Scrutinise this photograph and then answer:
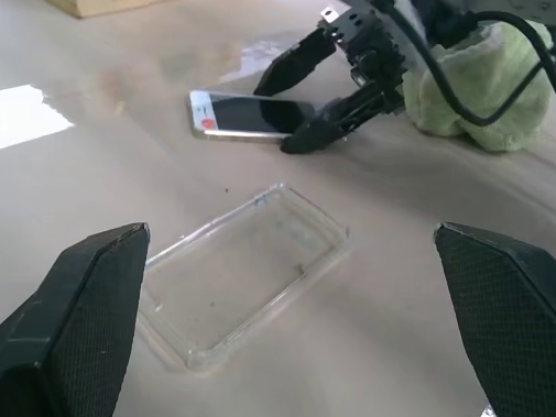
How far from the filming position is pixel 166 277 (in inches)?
7.89

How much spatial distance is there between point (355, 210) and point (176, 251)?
11.3 cm

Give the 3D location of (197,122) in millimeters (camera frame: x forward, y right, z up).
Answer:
(295, -55, 58)

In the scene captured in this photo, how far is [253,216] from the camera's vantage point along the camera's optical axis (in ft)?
0.805

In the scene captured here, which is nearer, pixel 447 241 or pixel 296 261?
pixel 447 241

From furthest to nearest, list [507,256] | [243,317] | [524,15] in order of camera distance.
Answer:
[524,15]
[243,317]
[507,256]

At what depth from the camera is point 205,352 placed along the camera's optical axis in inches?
6.92

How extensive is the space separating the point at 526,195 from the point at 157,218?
0.261 meters

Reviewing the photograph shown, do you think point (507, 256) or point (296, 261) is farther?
point (296, 261)

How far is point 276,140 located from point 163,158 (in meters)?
0.082

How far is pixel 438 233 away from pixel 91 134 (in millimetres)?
231

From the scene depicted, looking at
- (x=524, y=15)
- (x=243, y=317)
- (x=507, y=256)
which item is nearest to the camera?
(x=507, y=256)

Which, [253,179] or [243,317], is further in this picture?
[253,179]

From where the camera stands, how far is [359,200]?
0.277m

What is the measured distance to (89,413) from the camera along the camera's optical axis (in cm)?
6.5

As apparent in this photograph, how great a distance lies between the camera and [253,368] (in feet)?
0.576

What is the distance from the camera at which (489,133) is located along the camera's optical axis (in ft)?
1.148

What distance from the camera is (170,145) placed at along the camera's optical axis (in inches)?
10.91

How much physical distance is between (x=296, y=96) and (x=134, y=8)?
0.672 ft

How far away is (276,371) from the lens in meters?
0.177

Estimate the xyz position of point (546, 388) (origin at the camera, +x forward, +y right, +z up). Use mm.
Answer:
(66, 40, -27)

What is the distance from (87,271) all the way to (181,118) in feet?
0.825

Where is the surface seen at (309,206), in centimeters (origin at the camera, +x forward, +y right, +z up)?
(26.1, 1.9, 0.1)
